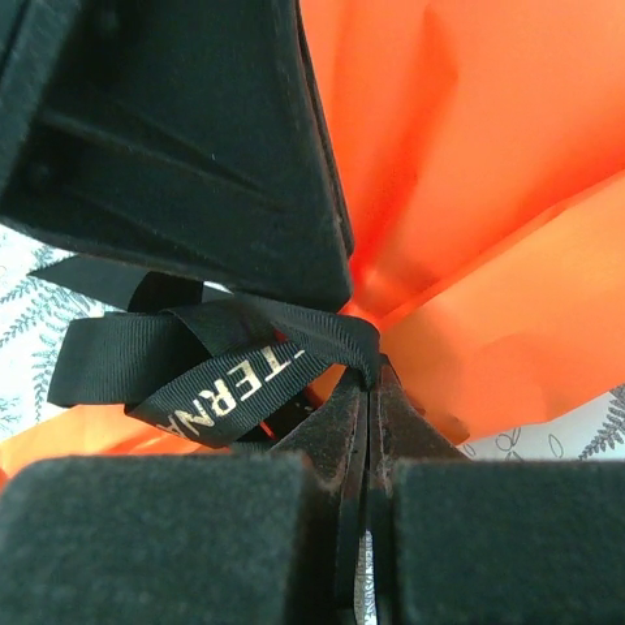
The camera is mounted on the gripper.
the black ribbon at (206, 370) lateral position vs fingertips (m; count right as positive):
-0.046
